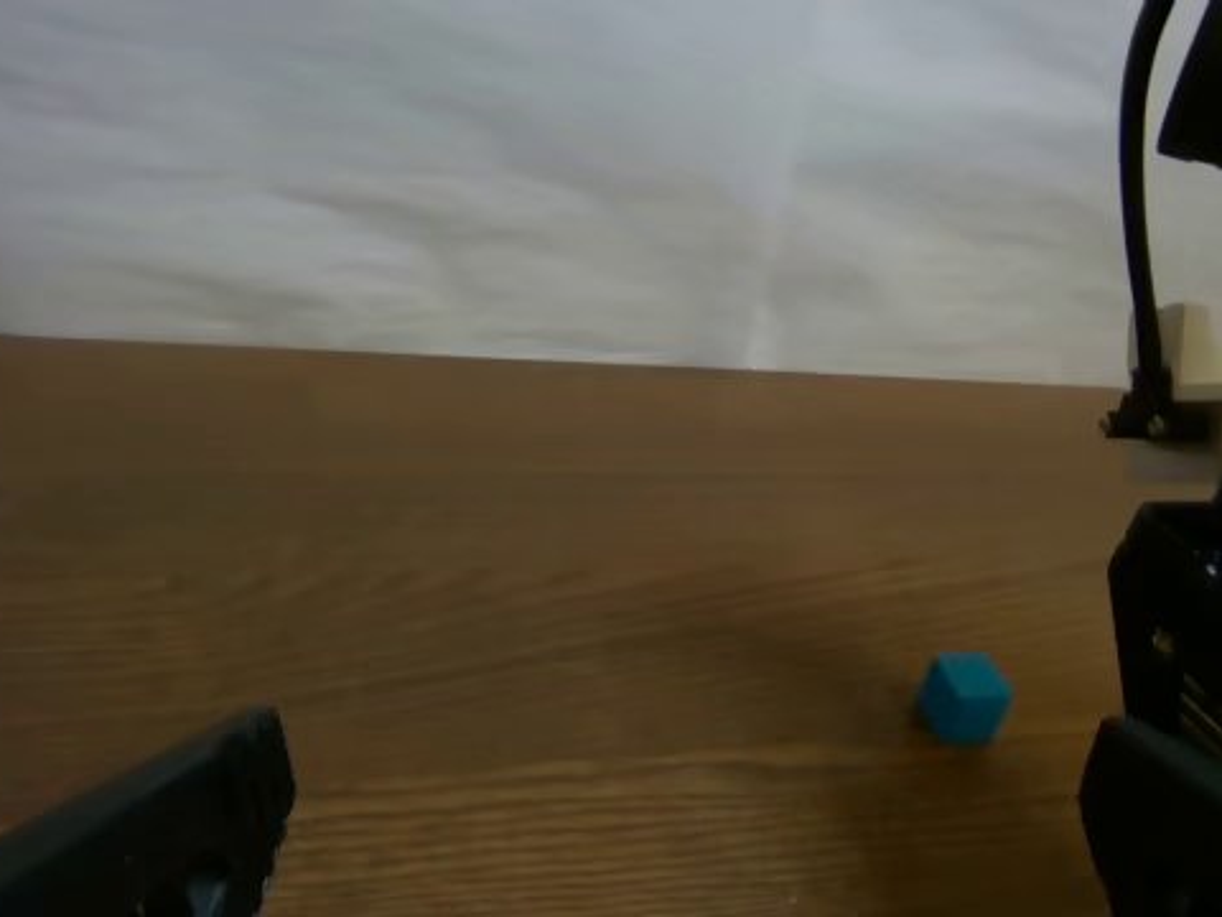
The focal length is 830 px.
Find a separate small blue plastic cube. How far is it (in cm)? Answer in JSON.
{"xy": [963, 699], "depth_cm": 34.5}
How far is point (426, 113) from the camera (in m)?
0.54
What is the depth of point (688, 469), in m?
0.53
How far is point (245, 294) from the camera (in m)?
0.57
